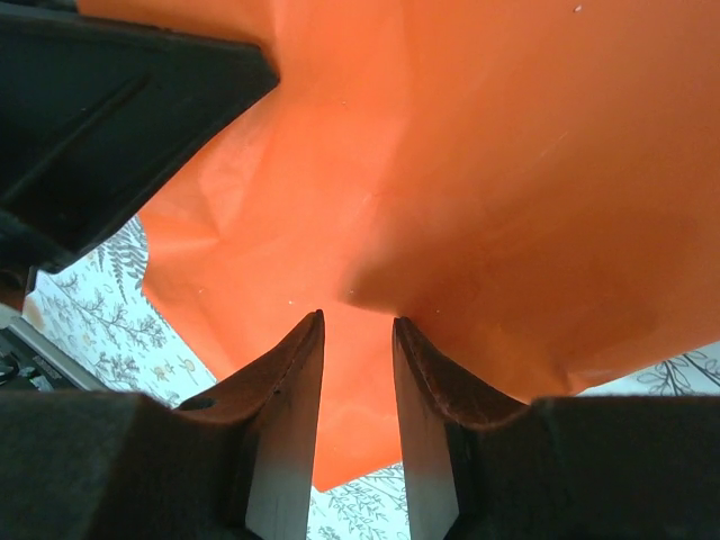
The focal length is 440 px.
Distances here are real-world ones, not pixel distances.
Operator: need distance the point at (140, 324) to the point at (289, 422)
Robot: 24.5 centimetres.
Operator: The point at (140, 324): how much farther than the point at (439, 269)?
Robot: 14.8 centimetres.
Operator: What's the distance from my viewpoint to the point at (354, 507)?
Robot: 23.0 centimetres.
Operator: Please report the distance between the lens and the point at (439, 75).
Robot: 11.5 centimetres.
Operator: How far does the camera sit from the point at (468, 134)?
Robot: 11.9 centimetres.
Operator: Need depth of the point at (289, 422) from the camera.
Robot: 8.5 centimetres.
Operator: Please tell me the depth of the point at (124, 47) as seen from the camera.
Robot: 11.2 centimetres.
